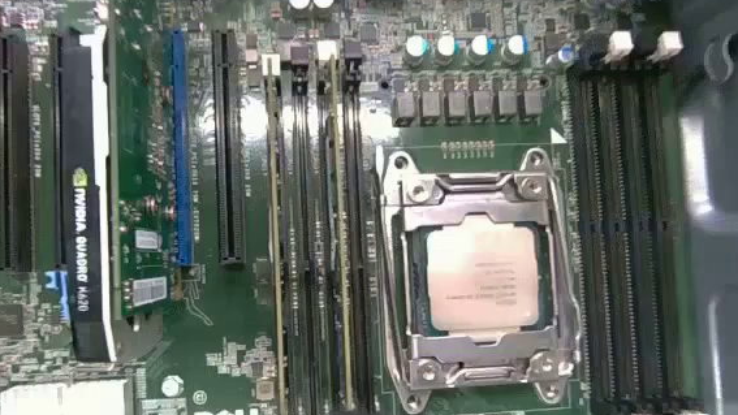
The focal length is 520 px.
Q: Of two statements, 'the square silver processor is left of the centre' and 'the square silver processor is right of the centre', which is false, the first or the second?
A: the first
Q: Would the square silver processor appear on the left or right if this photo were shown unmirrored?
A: right
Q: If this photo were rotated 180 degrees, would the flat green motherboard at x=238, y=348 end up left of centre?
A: no
